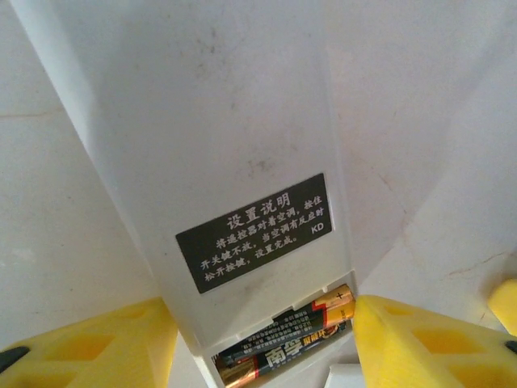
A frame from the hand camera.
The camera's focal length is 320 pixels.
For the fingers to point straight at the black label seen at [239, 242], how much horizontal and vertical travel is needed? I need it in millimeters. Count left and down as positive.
[6, -29]
